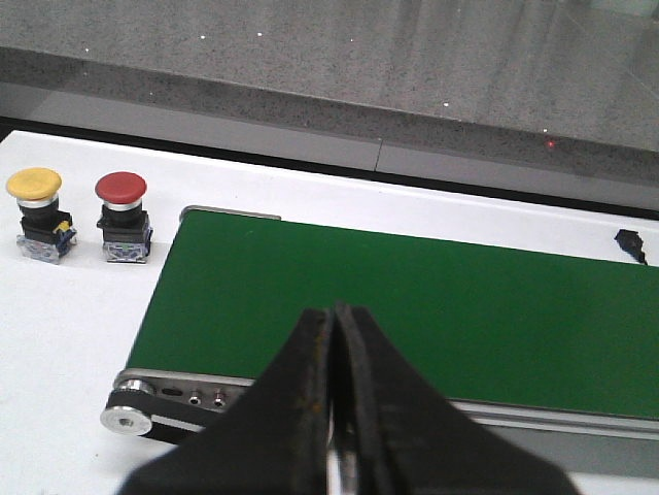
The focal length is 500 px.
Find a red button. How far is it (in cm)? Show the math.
Pixel: (124, 216)
Opposite edges: (121, 171), (127, 262)
Size in the image = sqrt((127 - 121)^2 + (262 - 171)^2) = 91 px
Physical size: about 8.1 cm
Depth = focal length * physical size / size in the image = 500 * 8.1 / 91 = 44.5 cm
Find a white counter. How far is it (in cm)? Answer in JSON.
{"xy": [73, 330], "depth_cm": 38.7}
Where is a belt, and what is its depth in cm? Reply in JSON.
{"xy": [412, 310], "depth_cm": 36.1}
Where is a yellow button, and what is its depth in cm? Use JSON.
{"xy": [37, 211], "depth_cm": 40.5}
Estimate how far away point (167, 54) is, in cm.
56.4
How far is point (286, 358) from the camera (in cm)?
9.2
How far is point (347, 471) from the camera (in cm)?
9.2
